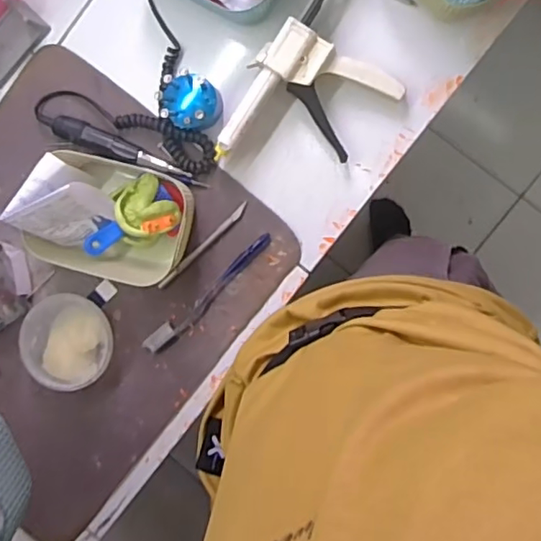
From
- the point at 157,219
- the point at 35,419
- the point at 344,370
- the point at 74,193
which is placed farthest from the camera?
the point at 35,419

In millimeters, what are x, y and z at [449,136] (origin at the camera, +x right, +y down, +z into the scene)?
(442, -334, 1383)

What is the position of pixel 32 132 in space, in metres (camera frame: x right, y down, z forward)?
(-0.288, -0.168, 0.669)

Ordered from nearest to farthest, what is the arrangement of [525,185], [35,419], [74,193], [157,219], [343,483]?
[343,483], [74,193], [157,219], [35,419], [525,185]

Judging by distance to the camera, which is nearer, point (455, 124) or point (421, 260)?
point (421, 260)

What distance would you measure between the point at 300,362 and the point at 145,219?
255 millimetres

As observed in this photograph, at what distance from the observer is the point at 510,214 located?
4.573 feet

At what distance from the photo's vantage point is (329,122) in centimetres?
61.4

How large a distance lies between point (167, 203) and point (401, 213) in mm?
872

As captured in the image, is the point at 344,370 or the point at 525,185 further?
the point at 525,185

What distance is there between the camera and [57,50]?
653mm

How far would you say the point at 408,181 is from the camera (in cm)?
135.1

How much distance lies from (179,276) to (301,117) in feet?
0.75

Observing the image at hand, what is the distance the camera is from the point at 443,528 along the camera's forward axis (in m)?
0.23

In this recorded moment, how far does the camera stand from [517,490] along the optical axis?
0.766 feet

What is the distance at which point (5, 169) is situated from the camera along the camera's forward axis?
26.58 inches

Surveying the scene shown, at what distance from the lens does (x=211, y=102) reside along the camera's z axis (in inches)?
24.08

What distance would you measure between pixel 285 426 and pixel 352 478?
113 millimetres

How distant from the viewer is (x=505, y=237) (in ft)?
4.64

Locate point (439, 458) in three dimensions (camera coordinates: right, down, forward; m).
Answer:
(0.073, 0.080, 0.265)

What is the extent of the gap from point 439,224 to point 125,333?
91.3 centimetres

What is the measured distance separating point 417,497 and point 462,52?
504 millimetres

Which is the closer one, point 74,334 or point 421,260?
point 421,260
